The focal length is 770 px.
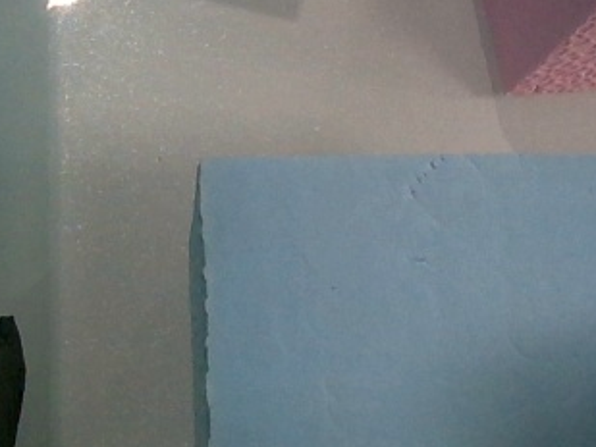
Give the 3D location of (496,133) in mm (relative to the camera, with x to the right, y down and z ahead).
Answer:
(46, -21, 181)

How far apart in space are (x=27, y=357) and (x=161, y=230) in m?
0.04

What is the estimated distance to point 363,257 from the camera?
0.10 metres

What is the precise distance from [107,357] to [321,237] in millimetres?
73

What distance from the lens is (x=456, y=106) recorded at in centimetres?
18.1

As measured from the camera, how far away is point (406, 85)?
0.591ft

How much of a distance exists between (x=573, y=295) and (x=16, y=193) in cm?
11.2

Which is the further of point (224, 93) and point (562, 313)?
point (224, 93)

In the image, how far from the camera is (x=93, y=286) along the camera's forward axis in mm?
158

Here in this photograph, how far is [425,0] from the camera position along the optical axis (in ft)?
0.61

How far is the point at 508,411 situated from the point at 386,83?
98 mm

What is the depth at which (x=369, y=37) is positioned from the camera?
0.18 meters

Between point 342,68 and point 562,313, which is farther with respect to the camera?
point 342,68

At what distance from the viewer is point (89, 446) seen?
0.499ft

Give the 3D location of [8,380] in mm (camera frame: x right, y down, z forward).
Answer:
(-36, 19, 94)

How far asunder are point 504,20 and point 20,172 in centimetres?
11.4

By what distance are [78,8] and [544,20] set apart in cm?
10.2

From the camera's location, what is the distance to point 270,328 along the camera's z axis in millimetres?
97

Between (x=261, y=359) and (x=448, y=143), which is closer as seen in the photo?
(x=261, y=359)

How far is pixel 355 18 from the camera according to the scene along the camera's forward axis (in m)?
0.18

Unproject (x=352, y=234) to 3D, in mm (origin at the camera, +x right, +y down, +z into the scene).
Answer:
(7, 1, 101)
